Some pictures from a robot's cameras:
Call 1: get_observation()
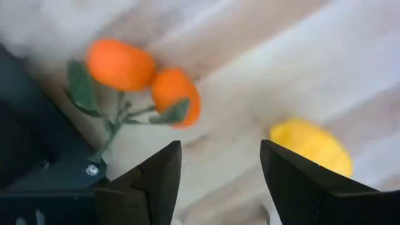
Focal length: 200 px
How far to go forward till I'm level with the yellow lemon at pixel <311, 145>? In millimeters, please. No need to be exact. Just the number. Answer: 36
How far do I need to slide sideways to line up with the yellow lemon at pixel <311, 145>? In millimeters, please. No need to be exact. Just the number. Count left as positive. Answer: -70
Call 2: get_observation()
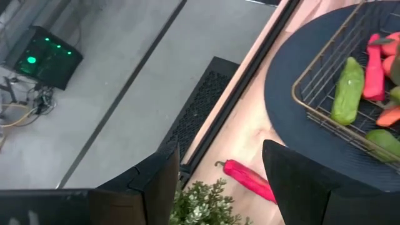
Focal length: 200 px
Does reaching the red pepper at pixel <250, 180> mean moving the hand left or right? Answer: right
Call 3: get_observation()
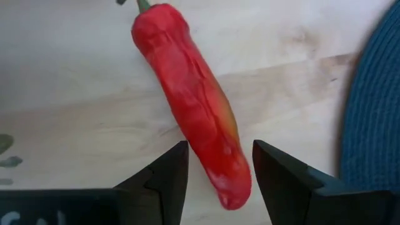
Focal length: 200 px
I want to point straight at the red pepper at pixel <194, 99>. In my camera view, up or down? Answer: up
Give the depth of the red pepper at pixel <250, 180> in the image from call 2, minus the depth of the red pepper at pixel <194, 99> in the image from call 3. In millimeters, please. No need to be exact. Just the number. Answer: 281
